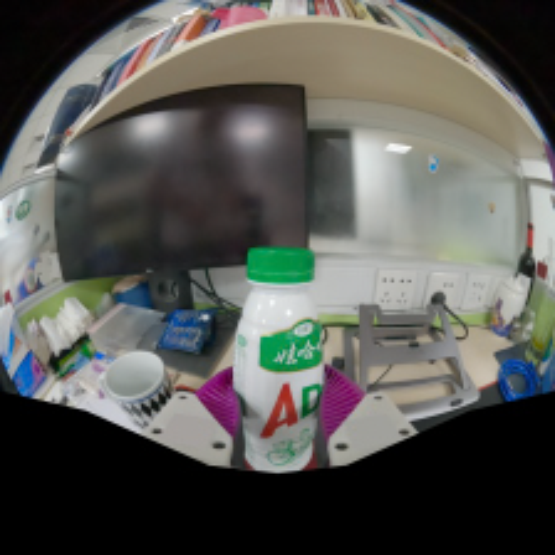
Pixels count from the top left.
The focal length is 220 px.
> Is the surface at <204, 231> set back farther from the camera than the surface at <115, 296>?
Nope.
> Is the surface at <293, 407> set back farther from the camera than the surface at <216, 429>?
Yep.
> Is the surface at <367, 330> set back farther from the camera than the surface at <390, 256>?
Nope.
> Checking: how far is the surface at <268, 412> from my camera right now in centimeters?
9.3 centimetres.
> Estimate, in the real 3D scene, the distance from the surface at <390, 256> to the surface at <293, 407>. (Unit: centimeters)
38.9 centimetres.
